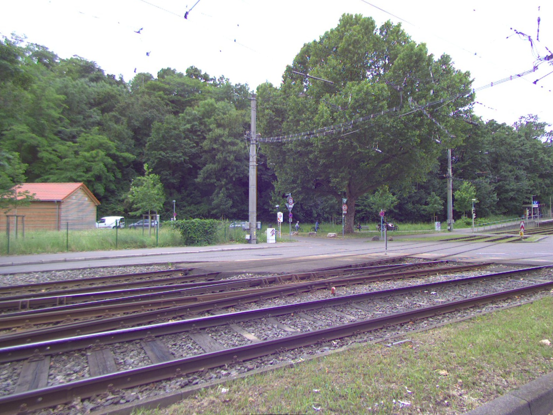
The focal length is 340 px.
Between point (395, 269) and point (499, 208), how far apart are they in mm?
62334

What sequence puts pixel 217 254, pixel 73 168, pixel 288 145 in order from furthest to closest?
pixel 73 168 → pixel 288 145 → pixel 217 254

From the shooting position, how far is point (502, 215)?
59.6m

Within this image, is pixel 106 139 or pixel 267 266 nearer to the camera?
pixel 267 266

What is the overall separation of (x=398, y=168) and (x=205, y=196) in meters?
31.0

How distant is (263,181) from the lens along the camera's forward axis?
63005 mm

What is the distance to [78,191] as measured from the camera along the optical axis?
3322 centimetres

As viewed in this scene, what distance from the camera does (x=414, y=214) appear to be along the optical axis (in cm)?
6052

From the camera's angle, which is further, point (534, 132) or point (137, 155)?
point (534, 132)

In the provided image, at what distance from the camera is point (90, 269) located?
10.5 m

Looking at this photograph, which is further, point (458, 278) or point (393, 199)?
point (393, 199)

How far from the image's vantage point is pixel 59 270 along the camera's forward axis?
395 inches

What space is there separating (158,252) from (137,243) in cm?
386

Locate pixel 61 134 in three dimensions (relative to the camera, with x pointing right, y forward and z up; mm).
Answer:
(-32965, 52513, 10820)

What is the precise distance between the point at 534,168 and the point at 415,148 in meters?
52.8

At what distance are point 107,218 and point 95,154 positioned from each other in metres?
11.8

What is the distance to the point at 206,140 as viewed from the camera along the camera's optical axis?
169ft

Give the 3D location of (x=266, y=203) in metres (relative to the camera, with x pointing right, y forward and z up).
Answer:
(-1.64, 54.94, 0.54)

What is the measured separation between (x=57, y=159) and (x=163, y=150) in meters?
16.4

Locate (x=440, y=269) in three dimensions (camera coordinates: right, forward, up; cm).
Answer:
(562, 1159, -205)

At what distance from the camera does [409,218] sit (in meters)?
60.7

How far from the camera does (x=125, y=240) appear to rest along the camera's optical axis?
70.2 feet

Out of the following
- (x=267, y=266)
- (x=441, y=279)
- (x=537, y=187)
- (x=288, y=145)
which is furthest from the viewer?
(x=537, y=187)
